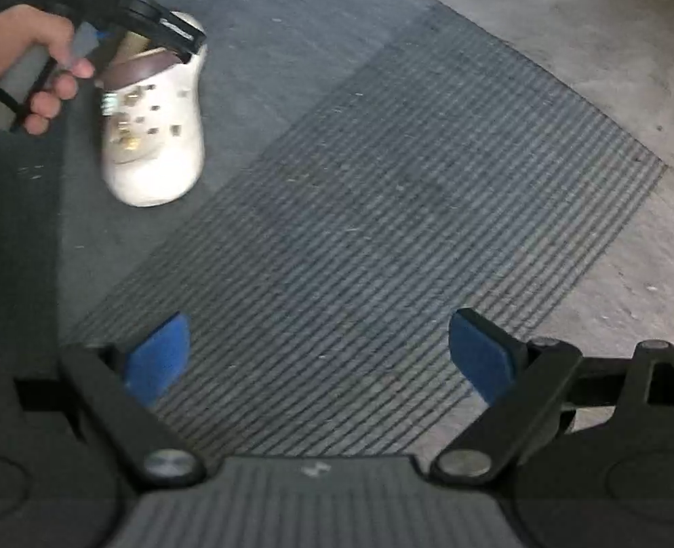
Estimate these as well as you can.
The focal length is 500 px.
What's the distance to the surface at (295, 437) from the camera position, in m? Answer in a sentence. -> The surface at (295, 437) has a depth from the camera of 0.42 metres.
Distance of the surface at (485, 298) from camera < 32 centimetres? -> nope
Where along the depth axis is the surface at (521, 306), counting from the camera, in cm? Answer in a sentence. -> Seen from the camera, the surface at (521, 306) lies at a depth of 40 centimetres.
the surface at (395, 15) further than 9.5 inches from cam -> yep
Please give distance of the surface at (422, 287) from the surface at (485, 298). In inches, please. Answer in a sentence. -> The surface at (422, 287) and the surface at (485, 298) are 2 inches apart.
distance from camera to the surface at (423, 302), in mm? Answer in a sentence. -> Relative to the camera, the surface at (423, 302) sits at a depth of 425 millimetres.
